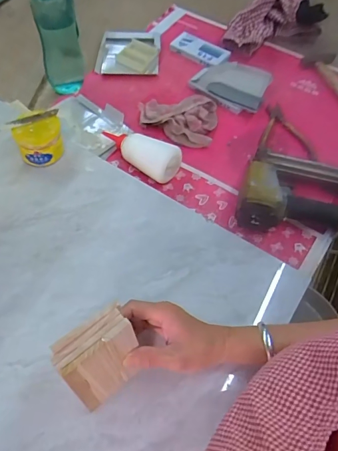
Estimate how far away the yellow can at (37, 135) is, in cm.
64.1
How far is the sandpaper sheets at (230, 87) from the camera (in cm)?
77.1
